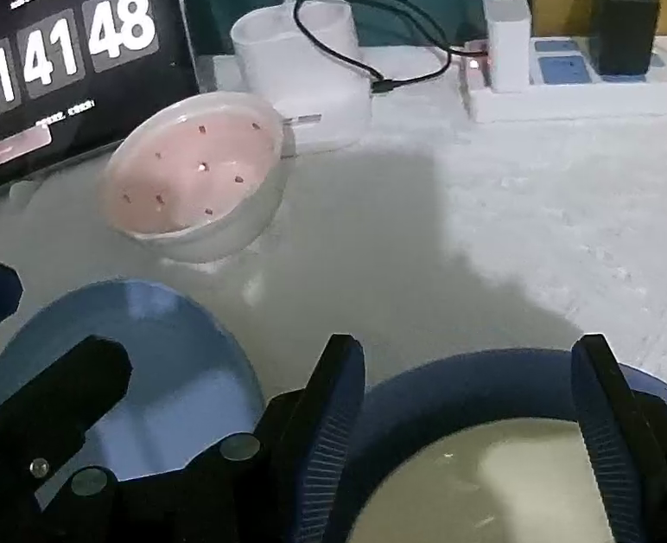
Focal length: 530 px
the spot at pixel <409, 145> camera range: 35 cm
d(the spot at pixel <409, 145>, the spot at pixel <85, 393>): 29 cm
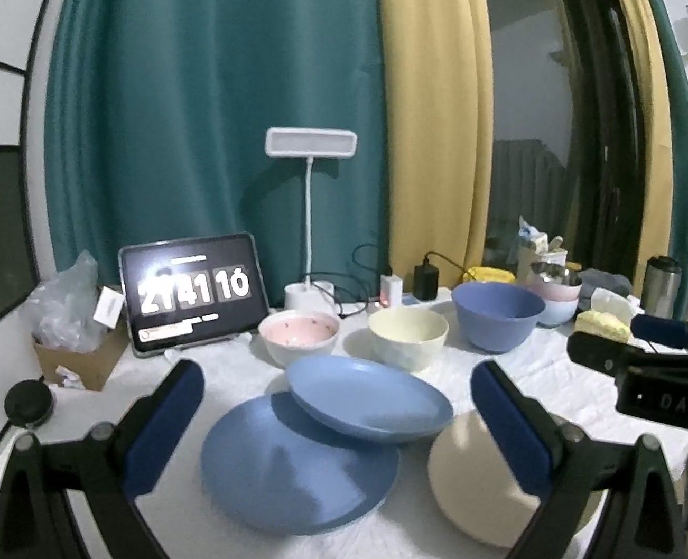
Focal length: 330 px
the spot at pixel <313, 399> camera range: 36 cm
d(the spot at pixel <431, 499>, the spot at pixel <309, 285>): 43 cm
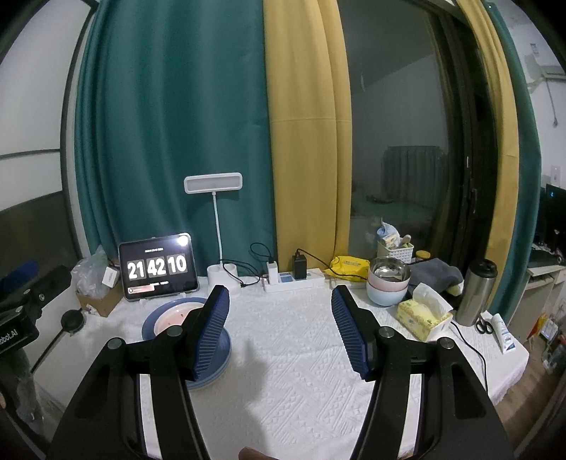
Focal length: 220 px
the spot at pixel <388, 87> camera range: 93 cm
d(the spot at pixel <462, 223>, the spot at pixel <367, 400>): 106 cm
